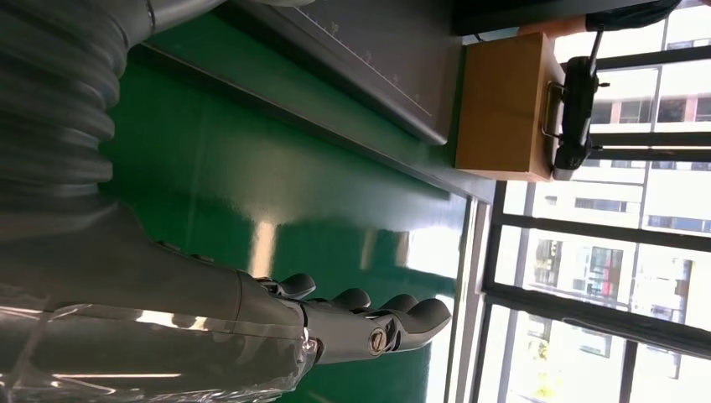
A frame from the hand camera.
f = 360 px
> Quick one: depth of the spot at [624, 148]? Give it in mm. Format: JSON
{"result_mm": 2984}
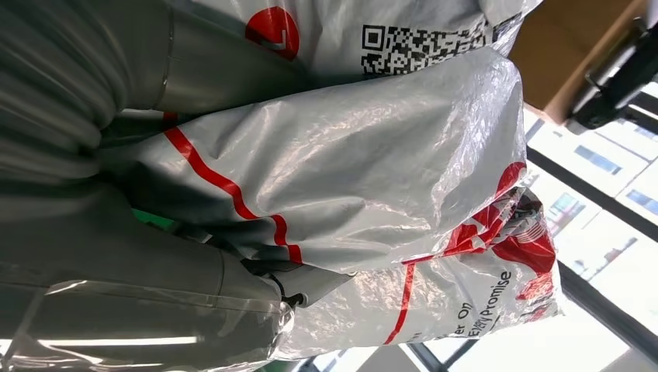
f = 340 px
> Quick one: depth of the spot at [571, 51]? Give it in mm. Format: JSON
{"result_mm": 442}
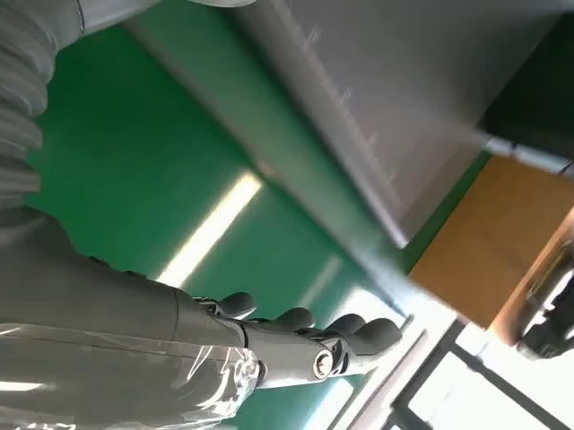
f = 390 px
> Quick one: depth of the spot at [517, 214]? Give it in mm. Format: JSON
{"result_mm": 469}
